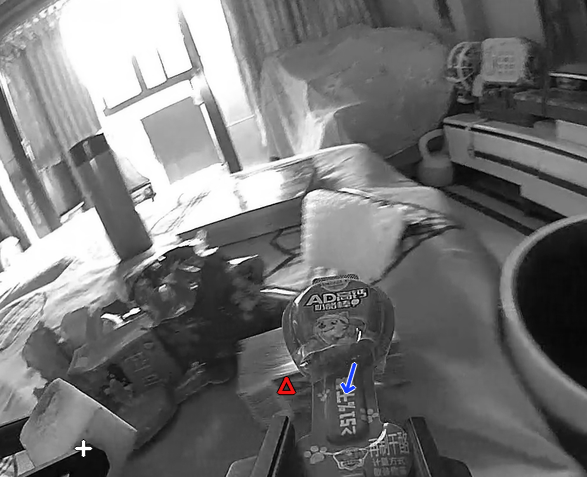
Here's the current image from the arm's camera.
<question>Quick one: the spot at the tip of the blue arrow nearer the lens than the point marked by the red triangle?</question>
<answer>Yes.</answer>
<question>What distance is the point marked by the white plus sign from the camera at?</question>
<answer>126 mm.</answer>
